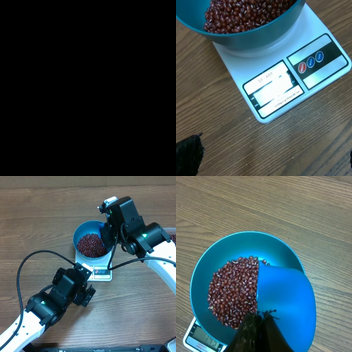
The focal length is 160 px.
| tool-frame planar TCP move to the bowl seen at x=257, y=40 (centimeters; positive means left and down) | [+2.4, -4.4] |
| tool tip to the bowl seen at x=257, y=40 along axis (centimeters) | 10.4 |
